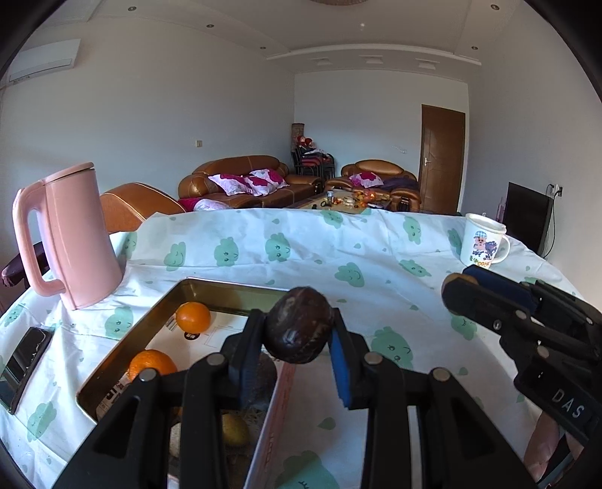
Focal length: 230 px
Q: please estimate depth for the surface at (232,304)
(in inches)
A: 10.4
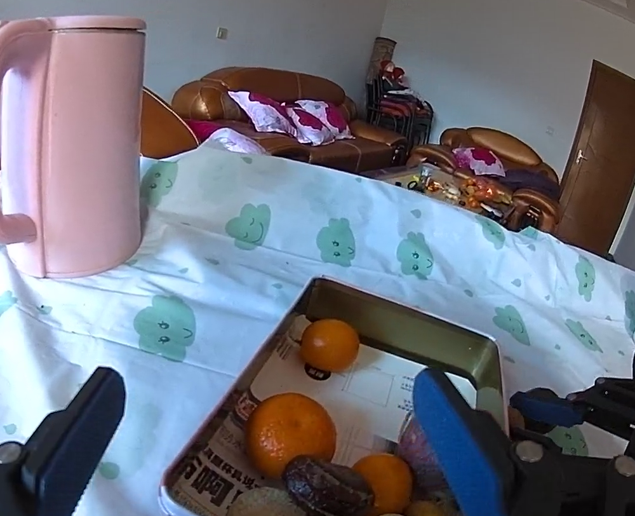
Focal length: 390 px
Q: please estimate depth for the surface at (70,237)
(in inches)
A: 10.6
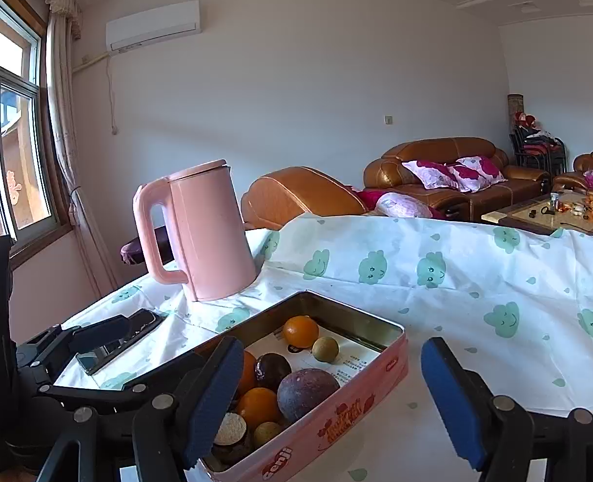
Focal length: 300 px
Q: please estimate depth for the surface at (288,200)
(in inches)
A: 57.9
